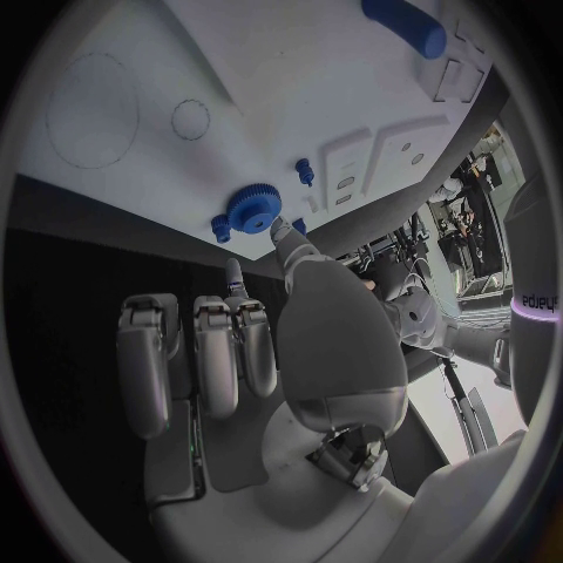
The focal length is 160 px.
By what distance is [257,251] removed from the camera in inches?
11.16

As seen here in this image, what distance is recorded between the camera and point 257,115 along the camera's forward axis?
0.264 ft

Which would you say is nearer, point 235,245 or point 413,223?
point 235,245

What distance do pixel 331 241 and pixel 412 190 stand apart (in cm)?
23.9

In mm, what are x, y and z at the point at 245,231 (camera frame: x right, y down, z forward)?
(-32, -41, 161)

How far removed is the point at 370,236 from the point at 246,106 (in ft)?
1.902

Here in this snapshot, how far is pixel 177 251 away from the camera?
0.183m

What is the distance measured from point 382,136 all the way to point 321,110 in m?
0.079

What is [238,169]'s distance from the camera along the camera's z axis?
0.116 m

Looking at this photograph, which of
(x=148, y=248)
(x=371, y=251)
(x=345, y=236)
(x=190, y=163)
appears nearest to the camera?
(x=190, y=163)

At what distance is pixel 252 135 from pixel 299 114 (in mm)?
35

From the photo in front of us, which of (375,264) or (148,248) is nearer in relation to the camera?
(148,248)

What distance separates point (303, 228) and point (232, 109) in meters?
0.170

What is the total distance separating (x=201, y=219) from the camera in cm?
15.1

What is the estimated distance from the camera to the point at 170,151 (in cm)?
7.7

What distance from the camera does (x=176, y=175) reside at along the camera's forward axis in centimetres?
9.4

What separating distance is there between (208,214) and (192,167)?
0.055 m

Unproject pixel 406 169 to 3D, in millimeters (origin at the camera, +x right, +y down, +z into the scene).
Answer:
(193, -133, 166)

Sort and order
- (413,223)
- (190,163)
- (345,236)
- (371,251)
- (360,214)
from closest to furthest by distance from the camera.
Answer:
(190,163) < (360,214) < (345,236) < (413,223) < (371,251)

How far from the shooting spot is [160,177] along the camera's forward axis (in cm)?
8.8

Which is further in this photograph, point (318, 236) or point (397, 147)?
point (318, 236)

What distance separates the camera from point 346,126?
0.103m

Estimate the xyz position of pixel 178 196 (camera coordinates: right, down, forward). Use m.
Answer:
(-0.082, -0.057, 0.112)
